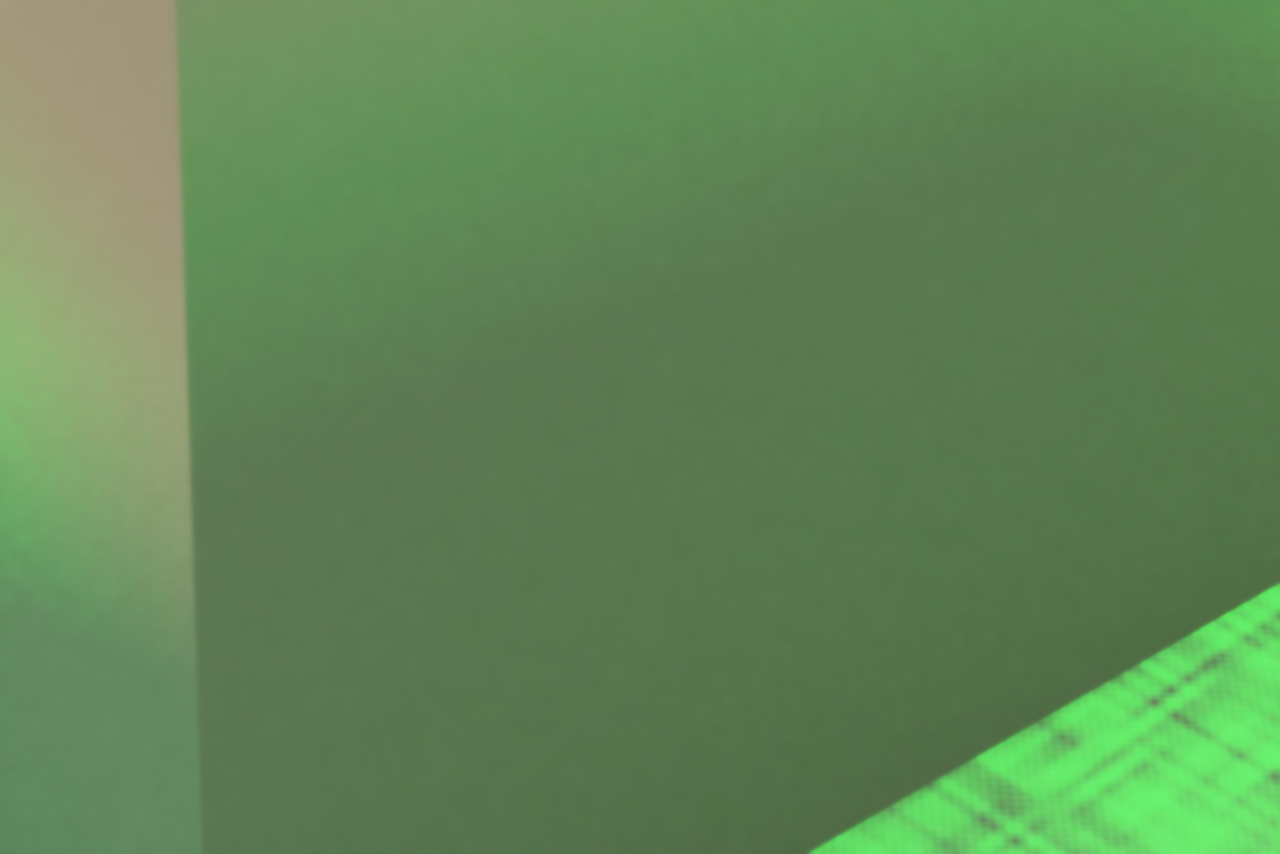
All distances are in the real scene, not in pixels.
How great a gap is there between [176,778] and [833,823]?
4.16 inches

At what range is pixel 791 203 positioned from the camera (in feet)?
1.32

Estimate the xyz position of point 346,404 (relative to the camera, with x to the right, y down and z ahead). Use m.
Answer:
(-0.028, -0.002, 0.371)

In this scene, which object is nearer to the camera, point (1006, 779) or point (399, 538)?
point (399, 538)

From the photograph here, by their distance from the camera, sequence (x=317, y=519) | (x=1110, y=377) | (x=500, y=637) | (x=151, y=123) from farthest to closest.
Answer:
(x=1110, y=377)
(x=500, y=637)
(x=317, y=519)
(x=151, y=123)

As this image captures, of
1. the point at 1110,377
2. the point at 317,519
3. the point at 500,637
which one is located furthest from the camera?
the point at 1110,377

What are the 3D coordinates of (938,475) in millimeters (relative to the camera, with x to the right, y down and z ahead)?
(34, 6, 445)

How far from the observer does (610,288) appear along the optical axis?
0.39 m

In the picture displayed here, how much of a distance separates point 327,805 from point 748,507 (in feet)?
0.19

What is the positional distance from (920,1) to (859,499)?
0.208 feet

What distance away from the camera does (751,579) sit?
0.43 metres

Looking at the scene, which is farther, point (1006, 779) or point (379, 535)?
point (1006, 779)

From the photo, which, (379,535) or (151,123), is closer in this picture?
(151,123)

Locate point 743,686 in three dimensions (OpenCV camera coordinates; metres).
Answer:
(0.012, 0.029, 0.439)

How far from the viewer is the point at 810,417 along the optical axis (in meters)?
0.42

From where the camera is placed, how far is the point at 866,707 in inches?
18.04

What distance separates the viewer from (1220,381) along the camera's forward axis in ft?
1.56

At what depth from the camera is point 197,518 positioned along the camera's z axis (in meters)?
0.36

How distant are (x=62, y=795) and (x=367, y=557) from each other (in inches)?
1.96

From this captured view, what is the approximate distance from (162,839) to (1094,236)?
0.420 ft

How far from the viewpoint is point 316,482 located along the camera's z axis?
373 millimetres

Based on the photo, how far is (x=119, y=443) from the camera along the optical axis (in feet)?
1.21

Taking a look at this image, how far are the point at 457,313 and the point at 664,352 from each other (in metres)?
0.03
